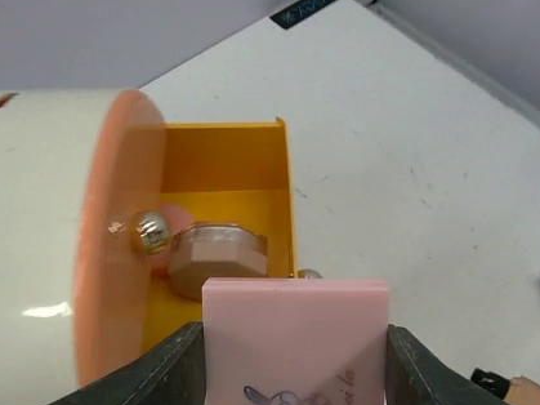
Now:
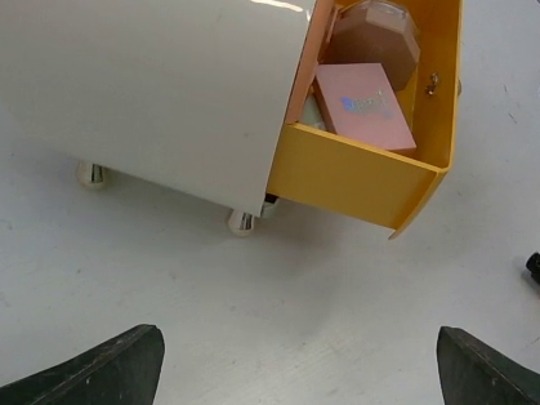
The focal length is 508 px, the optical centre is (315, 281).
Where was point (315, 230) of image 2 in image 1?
out of view
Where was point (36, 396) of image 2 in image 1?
on the gripper
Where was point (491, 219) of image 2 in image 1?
[424, 336]
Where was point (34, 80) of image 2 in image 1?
out of view
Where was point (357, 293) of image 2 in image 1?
out of view
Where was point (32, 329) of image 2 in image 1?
out of view
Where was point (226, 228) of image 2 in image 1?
out of view
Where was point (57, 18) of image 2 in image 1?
out of view
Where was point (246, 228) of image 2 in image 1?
out of view
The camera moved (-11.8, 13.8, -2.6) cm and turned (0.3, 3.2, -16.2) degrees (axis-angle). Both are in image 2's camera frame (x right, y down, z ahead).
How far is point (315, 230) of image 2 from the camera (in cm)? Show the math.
Same point in image 1: out of view, so can't triangulate
Estimated depth ≈ 44.8 cm
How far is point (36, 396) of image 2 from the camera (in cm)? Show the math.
Same point in image 1: it moves with the camera, so can't triangulate
Estimated depth ≈ 9.1 cm
